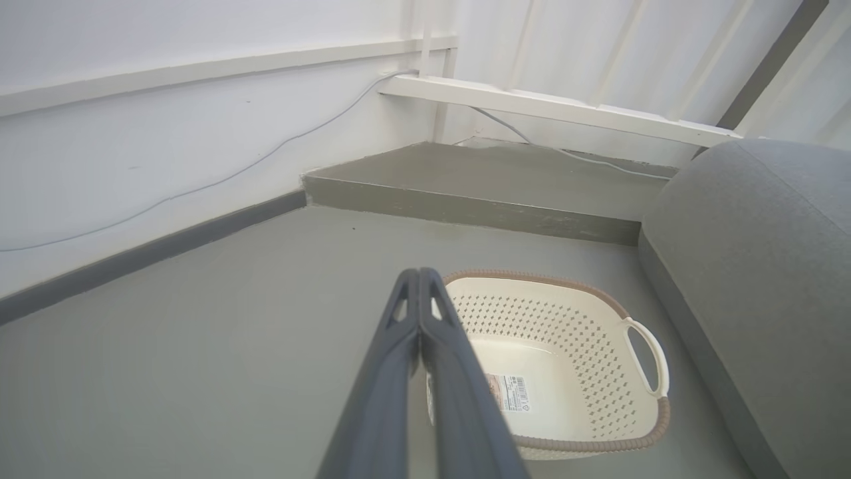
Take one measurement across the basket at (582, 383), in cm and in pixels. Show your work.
Actual size: about 25.1 cm
Edges: (534, 275), (613, 451)
Size in the image = sqrt((613 - 534)^2 + (451 - 275)^2) = 193 px
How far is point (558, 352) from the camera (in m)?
0.585
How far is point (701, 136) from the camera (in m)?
0.785
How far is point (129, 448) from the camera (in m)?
0.404
